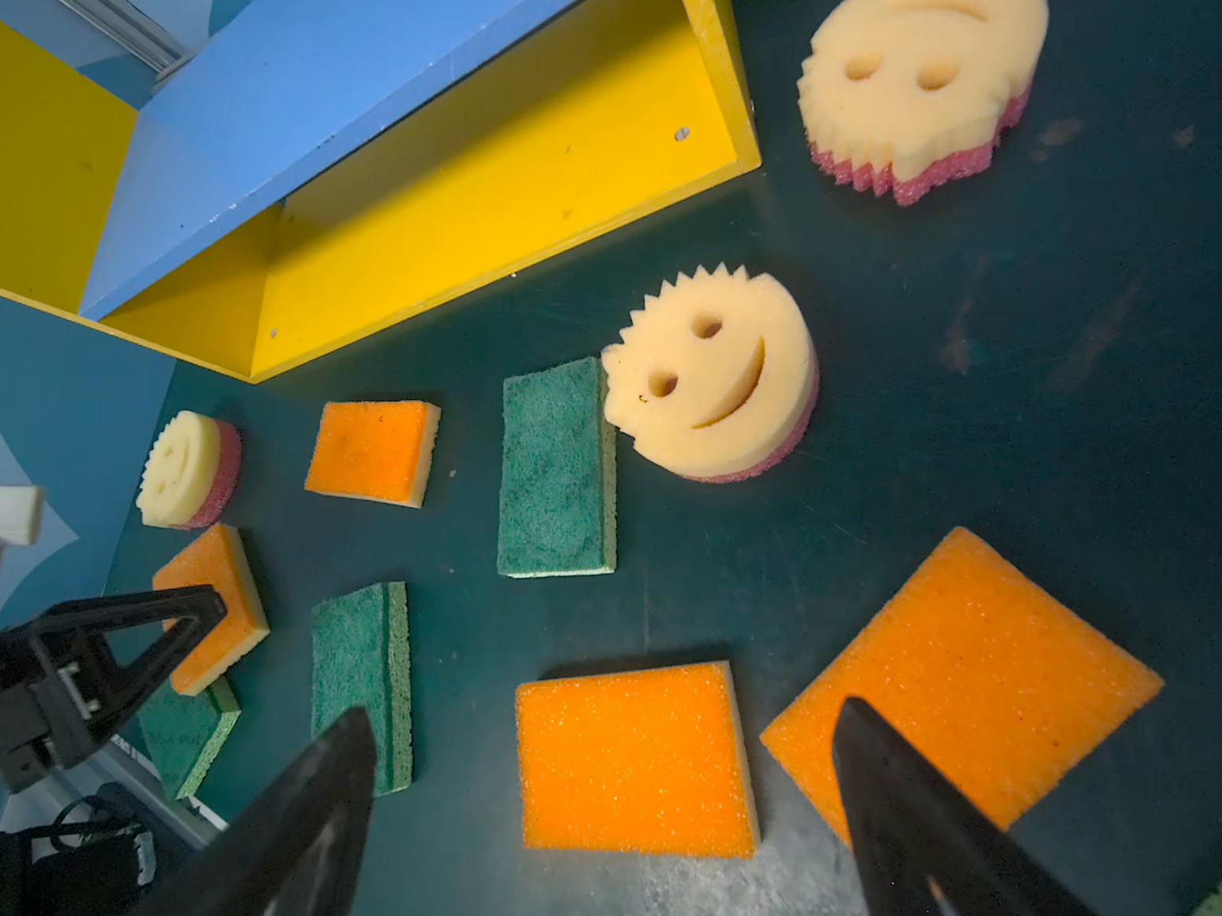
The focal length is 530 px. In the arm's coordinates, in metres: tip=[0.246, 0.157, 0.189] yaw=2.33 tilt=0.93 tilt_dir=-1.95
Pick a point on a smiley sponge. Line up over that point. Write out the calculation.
Smiley sponge: at (710, 365)
Where the gripper would land: (778, 668)
Gap right in the image ≈ -0.009 m
Gap up in the image ≈ 0.129 m
Image right, in the arm's axes = (cos(yaw), sin(yaw)) = (cos(2.33), sin(2.33)) = (-0.688, 0.725)
Image up, in the arm's axes = (-sin(yaw), cos(yaw)) = (-0.725, -0.688)
Move = gap right × image right + gap up × image up = -0.009 × (-0.688, 0.725) + 0.129 × (-0.725, -0.688) = (-0.087, -0.095) m
Goal = tip + move = (0.246, 0.157) + (-0.087, -0.095) = (0.159, 0.062) m
Length of the move = √((-0.087)² + (-0.095)²) = 0.129 m
Lined up before moving (within 0.02 m)? 0.129 ≥ 0.02, so no
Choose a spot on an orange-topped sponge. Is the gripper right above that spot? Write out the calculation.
Orange-topped sponge: at (987, 671)
Where the gripper would land: (778, 668)
Gap right in the image ≈ 0.077 m
Gap up in the image ≈ 0.001 m
Image right, in the arm's axes = (cos(yaw), sin(yaw)) = (cos(2.33), sin(2.33)) = (-0.688, 0.725)
Image up, in the arm's axes = (-sin(yaw), cos(yaw)) = (-0.725, -0.688)
Move = gap right × image right + gap up × image up = 0.077 × (-0.688, 0.725) + 0.001 × (-0.725, -0.688) = (-0.054, 0.055) m
Goal = tip + move = (0.246, 0.157) + (-0.054, 0.055) = (0.192, 0.212) m
Length of the move = √((-0.054)² + 0.055²) = 0.077 m
Lined up (within 0.02 m)? 0.077 ≥ 0.02, so no
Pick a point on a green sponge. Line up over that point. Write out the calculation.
Green sponge: at (560, 437)
Where the gripper would land: (778, 668)
Gap right in the image ≈ -0.106 m
Gap up in the image ≈ 0.115 m
Image right, in the arm's axes = (cos(yaw), sin(yaw)) = (cos(2.33), sin(2.33)) = (-0.688, 0.725)
Image up, in the arm's axes = (-sin(yaw), cos(yaw)) = (-0.725, -0.688)
Move = gap right × image right + gap up × image up = -0.106 × (-0.688, 0.725) + 0.115 × (-0.725, -0.688) = (-0.010, -0.156) m
Goal = tip + move = (0.246, 0.157) + (-0.010, -0.156) = (0.236, 0.001) m
Length of the move = √((-0.010)² + (-0.156)²) = 0.156 m
Lined up before moving (within 0.02 m)? 0.156 ≥ 0.02, so no
